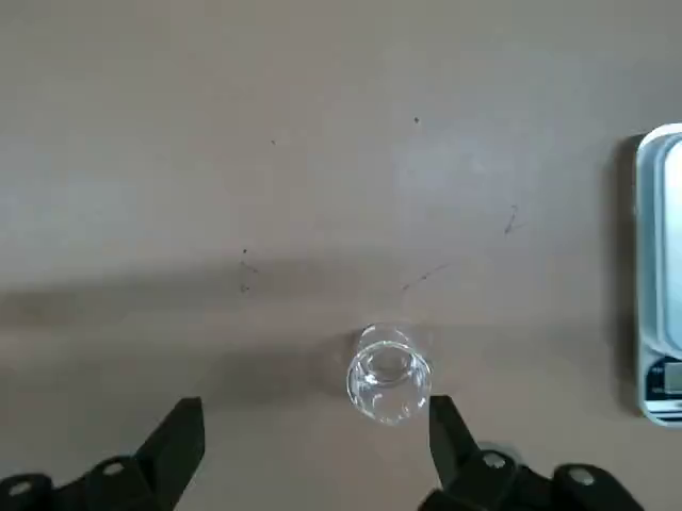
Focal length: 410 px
So how far is the spot at (222, 143) from the measuring cup at (388, 372)? A rough figure will do.

around 21 cm

Say whether the measuring cup at (388, 372) is located less than 24 cm from the camera that shot this.

no

Tell me the distance from the viewpoint to the spot at (198, 33). A rough figure will do.

around 29 cm

What's the distance from my viewpoint to the spot at (631, 119)? A rough figure will do.

around 28 cm

What's the range from the camera to the spot at (194, 374)? A rough figure will do.

around 31 cm

